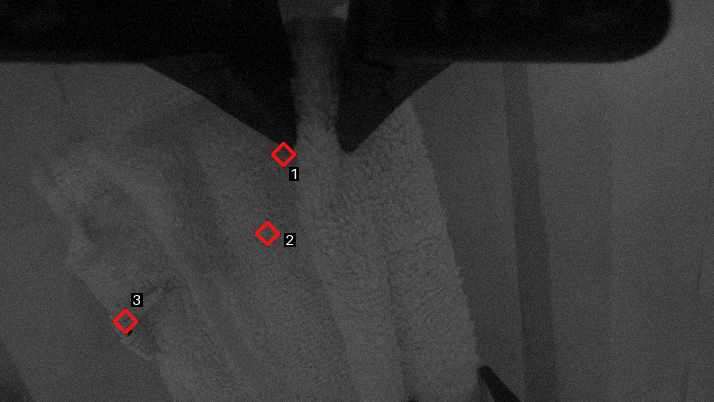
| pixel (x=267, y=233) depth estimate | 12 centimeters |
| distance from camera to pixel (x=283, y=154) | 11 centimeters |
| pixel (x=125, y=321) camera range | 11 centimeters |
